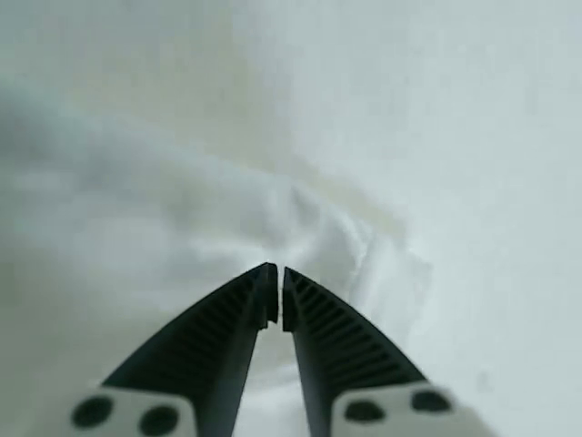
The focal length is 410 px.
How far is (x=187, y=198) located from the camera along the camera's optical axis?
143 millimetres

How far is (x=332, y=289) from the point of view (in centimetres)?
15.5

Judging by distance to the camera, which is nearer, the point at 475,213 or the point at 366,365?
the point at 366,365

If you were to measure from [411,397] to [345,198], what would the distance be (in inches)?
3.15

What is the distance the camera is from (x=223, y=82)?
0.433ft

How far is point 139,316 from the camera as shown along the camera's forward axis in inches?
6.04

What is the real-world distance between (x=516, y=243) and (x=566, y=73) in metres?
0.061

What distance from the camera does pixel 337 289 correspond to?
15.5 cm

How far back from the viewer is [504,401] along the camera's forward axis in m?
0.175

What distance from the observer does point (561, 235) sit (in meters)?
0.156

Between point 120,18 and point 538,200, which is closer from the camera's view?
point 120,18

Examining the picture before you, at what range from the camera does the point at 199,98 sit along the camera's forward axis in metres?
0.133

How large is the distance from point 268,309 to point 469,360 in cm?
9.5

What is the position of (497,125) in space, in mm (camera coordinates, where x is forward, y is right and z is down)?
(143, 69, -32)

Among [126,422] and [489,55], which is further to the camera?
[489,55]

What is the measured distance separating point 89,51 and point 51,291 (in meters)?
0.085

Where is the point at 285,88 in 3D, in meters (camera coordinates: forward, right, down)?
(0.134, -0.004, -0.042)
